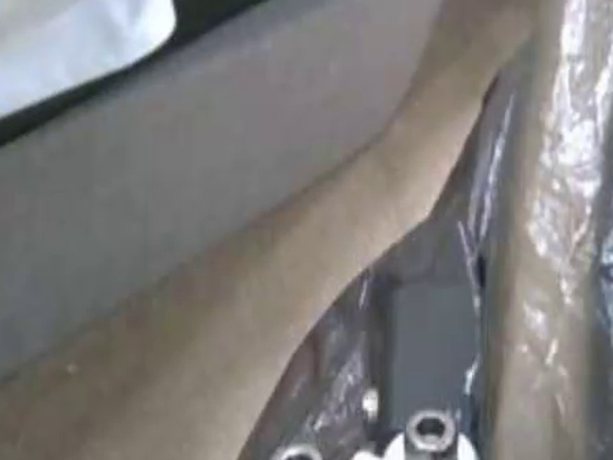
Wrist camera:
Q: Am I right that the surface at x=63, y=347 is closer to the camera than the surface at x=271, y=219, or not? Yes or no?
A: Yes.
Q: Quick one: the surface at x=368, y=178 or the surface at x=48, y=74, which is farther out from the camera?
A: I'd go with the surface at x=368, y=178.
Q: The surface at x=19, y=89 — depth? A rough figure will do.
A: About 292 millimeters.
